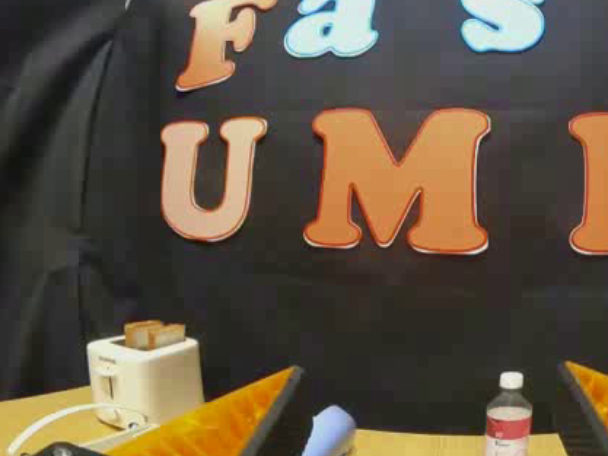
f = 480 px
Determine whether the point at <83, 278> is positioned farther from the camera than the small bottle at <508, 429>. Yes.
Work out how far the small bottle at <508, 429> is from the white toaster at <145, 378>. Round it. They're about 0.48 m apart.
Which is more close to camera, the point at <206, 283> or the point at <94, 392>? The closer one is the point at <94, 392>.
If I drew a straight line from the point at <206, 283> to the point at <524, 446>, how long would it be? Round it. My estimate is 0.67 m.
